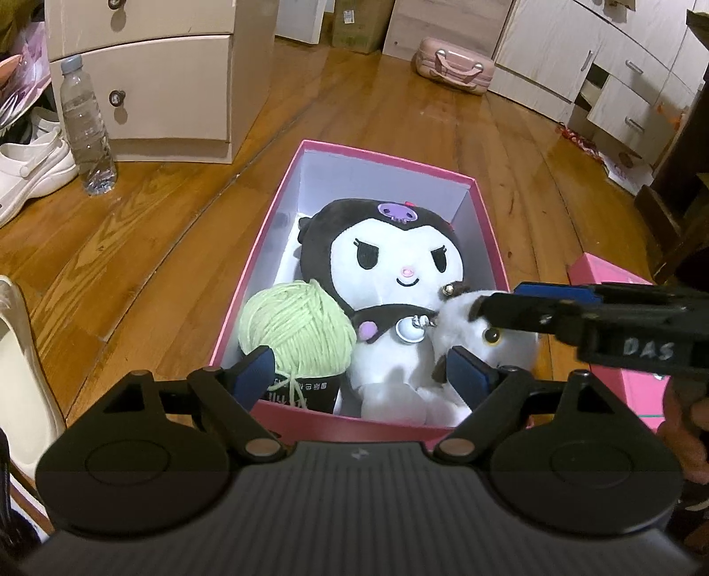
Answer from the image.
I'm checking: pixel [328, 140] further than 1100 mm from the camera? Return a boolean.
false

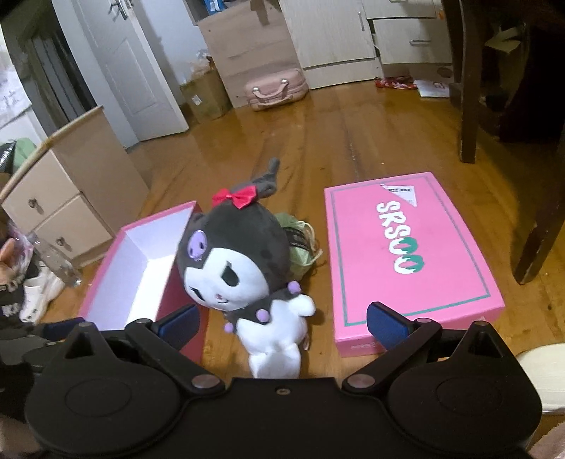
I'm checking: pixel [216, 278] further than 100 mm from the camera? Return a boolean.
true

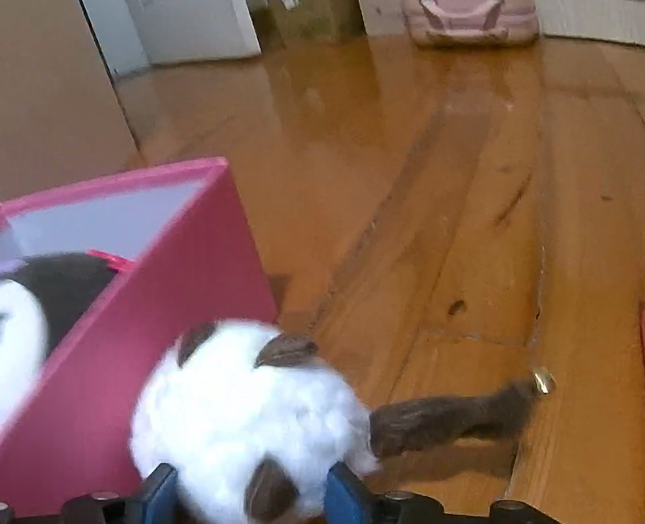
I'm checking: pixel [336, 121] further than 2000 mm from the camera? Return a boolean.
false

